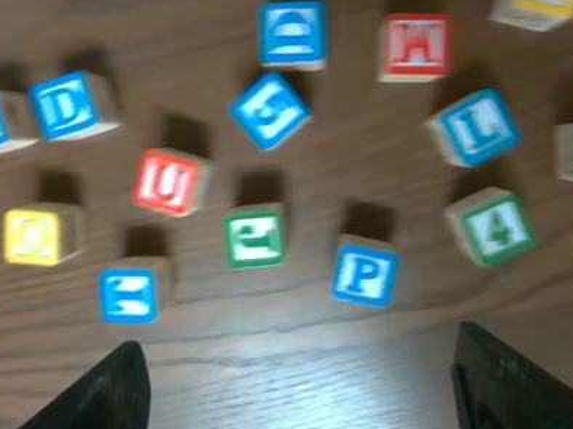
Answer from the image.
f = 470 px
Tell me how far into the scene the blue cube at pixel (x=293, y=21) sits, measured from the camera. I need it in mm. roughly 238 mm
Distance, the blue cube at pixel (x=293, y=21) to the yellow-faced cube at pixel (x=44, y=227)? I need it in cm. roughly 17.6 cm
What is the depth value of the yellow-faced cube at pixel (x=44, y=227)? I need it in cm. roughly 26.2 cm
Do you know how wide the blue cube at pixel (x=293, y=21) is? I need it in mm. roughly 34 mm
